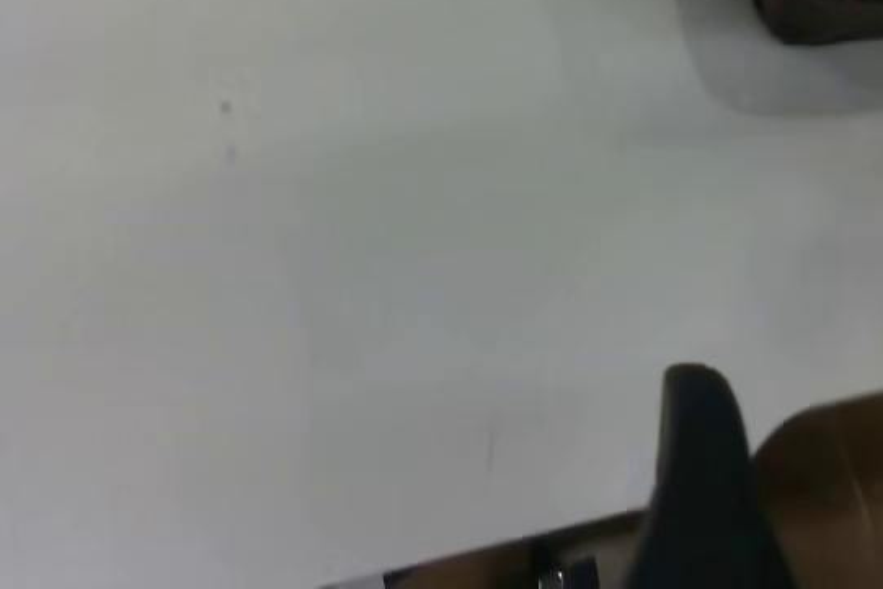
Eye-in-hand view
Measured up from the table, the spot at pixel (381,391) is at 0.000 m.
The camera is 0.450 m above the table.
